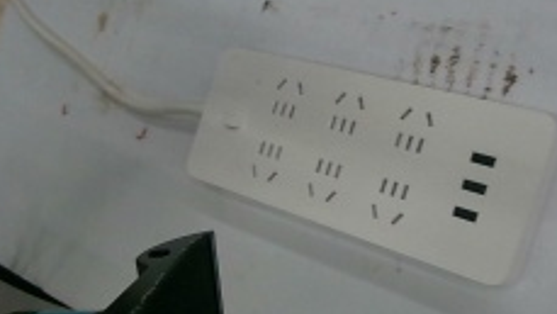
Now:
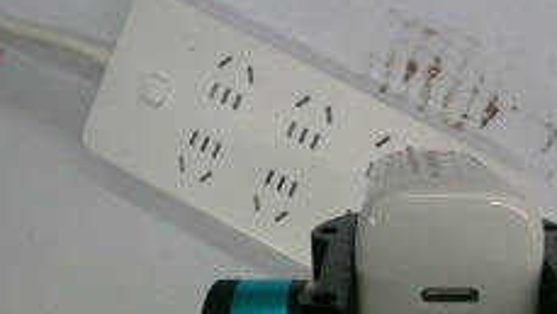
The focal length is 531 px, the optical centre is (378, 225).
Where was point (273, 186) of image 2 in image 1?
[322, 172]
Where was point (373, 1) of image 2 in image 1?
[398, 19]
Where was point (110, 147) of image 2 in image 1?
[205, 169]
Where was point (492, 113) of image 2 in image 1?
[511, 80]
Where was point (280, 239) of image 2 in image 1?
[331, 217]
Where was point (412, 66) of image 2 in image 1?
[435, 60]
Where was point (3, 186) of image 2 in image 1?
[143, 229]
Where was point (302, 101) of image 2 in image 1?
[340, 97]
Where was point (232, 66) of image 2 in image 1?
[287, 86]
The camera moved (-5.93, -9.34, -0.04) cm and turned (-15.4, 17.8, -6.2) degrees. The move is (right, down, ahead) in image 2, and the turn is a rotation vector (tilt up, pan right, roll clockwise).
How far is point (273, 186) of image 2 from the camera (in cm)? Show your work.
In image 1: (322, 172)
Lens distortion: small
Without the rotation = (322, 172) rotated by (15.4, -17.8, 6.2) degrees = (148, -10)
Disparity in y = -10 − 186 = -196 px
Pixels from centre = -10 − 225 = -235 px
Depth = (focal length × move down − pixels from centre × move ahead) / disparity = (531 × (-9.34) − (-235) × (-0.04)) / (-196) = (-4959.54 − 9.4) / (-196) = -4968.94 / (-196) = 25.4 cm
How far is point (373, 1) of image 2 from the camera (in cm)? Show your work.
In image 1: (398, 19)
Lens distortion: small
Without the rotation = (398, 19) rotated by (15.4, -17.8, 6.2) degrees = (254, -187)
Disparity in y = -187 − 1 = -188 px
Pixels from centre = -187 − 225 = -412 px
Depth = (focal length × move down − pixels from centre × move ahead) / disparity = (531 × (-9.34) − (-412) × (-0.04)) / (-188) = (-4959.54 − 16.48) / (-188) = -4976.02 / (-188) = 26.5 cm
